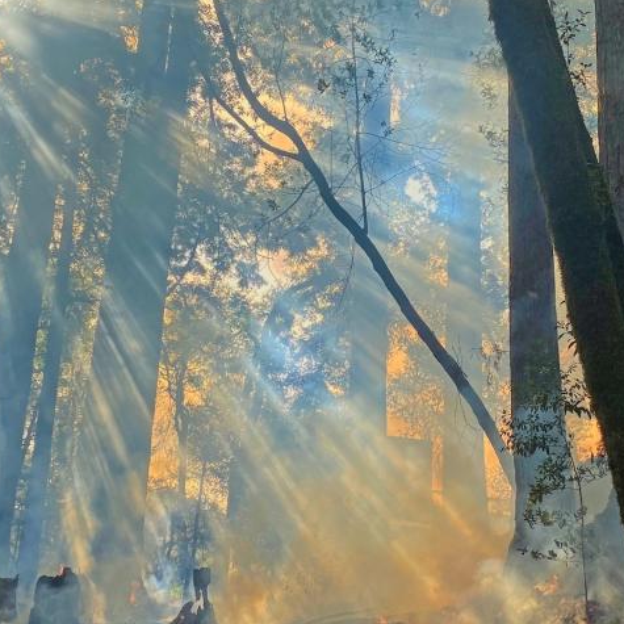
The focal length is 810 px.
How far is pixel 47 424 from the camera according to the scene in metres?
27.7

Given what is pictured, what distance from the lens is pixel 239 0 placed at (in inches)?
890

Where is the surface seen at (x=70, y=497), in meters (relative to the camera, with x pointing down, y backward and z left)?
(8.77, -38.98, 11.38)

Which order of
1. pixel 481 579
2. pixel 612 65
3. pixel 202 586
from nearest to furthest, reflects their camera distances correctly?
pixel 612 65
pixel 481 579
pixel 202 586

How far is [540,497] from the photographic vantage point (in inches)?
344

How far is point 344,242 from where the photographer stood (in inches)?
1289

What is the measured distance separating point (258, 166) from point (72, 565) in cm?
1923

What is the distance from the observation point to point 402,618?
15838mm

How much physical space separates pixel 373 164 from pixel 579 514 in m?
16.3

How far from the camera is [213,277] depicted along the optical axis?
28.4 meters

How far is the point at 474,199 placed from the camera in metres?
34.1

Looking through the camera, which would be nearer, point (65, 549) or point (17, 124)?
point (17, 124)

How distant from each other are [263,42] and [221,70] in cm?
143

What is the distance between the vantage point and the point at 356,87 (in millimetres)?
15795

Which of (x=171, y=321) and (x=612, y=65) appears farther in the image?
(x=171, y=321)

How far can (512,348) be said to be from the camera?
12.5 meters

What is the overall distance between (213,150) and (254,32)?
6.38 m

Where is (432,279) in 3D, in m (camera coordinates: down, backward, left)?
(-1.57, -38.68, -5.83)

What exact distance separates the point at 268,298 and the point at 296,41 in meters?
13.4

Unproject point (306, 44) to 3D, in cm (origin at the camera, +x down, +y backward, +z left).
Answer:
(-714, -2184, 12)

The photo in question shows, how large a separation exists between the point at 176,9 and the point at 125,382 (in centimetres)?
1133

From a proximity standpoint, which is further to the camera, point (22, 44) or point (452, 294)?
point (452, 294)

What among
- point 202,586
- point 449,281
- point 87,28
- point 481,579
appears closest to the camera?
point 481,579
